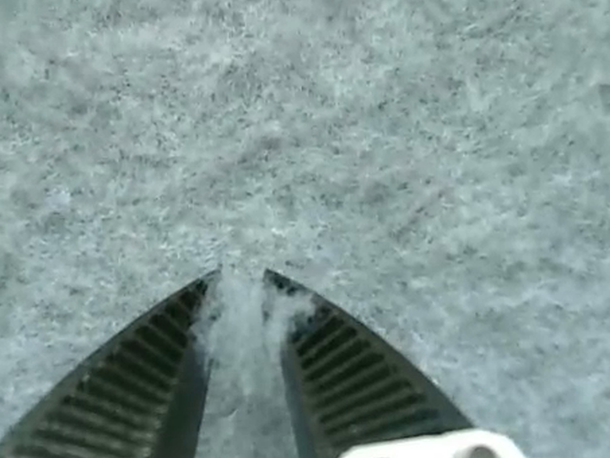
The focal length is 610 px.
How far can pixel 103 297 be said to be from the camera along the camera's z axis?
5.36 inches

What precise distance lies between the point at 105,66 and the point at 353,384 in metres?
0.094

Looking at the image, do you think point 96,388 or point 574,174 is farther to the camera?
point 574,174

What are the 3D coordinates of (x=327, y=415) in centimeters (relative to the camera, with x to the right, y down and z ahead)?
(0.3, 2.8, 9.5)

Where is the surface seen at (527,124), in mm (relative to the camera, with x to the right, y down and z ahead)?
(51, -24, 144)

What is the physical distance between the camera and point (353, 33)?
0.473 feet

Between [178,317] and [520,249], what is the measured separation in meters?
0.077

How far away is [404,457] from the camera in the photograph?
8.0 centimetres

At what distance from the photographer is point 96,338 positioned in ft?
0.444

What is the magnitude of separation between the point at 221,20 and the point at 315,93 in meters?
0.029

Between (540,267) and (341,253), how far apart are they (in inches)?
1.74

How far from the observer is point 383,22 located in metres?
0.145

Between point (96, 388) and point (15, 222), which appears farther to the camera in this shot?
point (15, 222)

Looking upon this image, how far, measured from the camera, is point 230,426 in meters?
0.135

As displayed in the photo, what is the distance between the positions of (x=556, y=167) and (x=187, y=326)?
90 mm

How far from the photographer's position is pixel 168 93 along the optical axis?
5.55 inches

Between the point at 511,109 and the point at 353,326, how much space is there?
0.223 feet

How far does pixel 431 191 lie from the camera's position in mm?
141

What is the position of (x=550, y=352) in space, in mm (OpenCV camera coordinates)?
(53, 27, 139)

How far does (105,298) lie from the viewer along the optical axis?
5.36 inches
